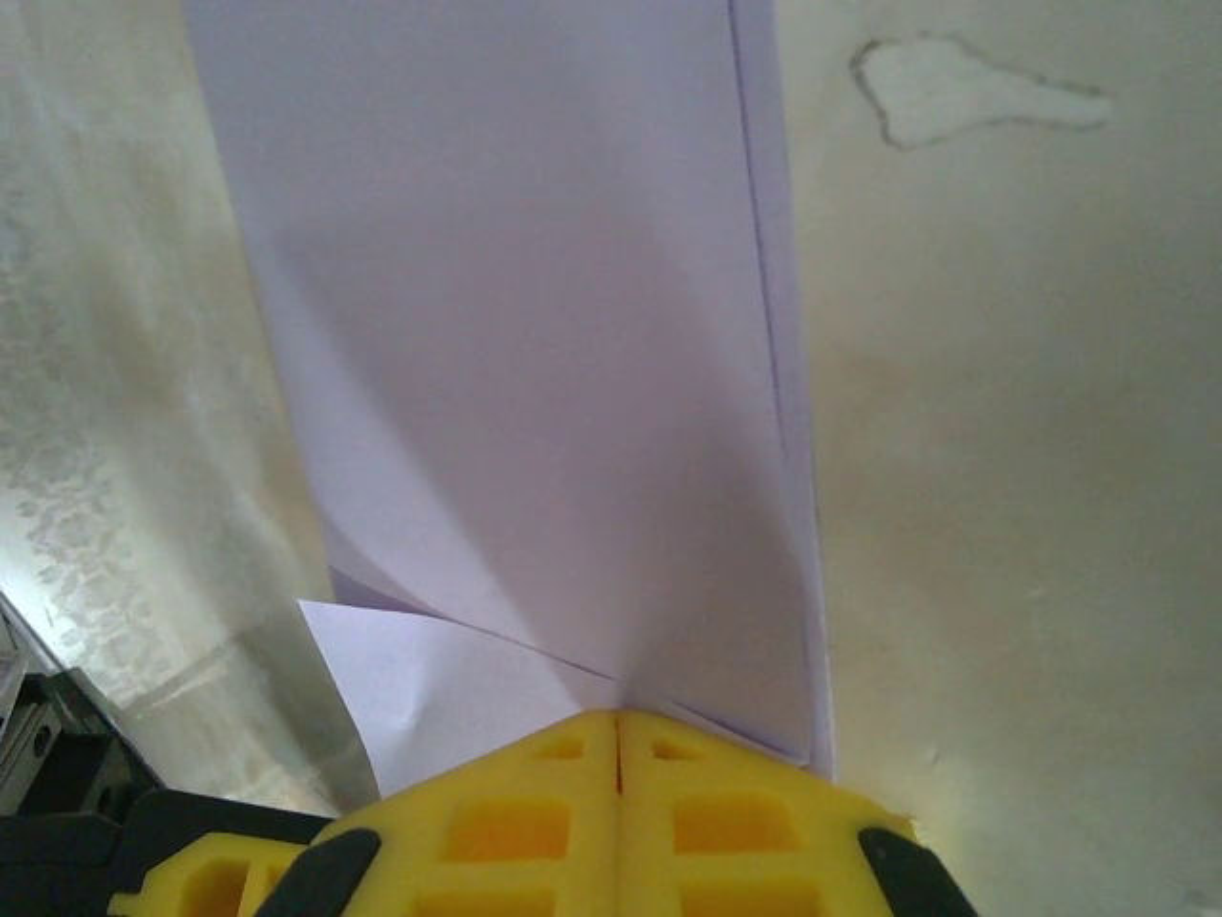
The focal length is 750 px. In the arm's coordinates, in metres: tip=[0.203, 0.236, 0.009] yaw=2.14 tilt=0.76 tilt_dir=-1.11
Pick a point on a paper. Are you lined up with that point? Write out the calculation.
Paper: pixel (510, 209)
Spot straight below the gripper: (623, 745)
Offset right in the image ≈ -0.015 m
Offset up in the image ≈ 0.063 m
Image right, in the arm's axes = (cos(yaw), sin(yaw)) = (cos(2.14), sin(2.14)) = (-0.539, 0.842)
Image up, in the arm's axes = (-sin(yaw), cos(yaw)) = (-0.842, -0.539)
Move = offset right × image right + offset up × image up = -0.015 × (-0.539, 0.842) + 0.063 × (-0.842, -0.539) = (-0.045, -0.047) m
New position = tip + move = (0.203, 0.236) + (-0.045, -0.047) = (0.158, 0.189) m
Distance to move = √((-0.045)² + (-0.047)²) = 0.065 m
Lined up (within 0.02 m)? 0.065 ≥ 0.02, so no
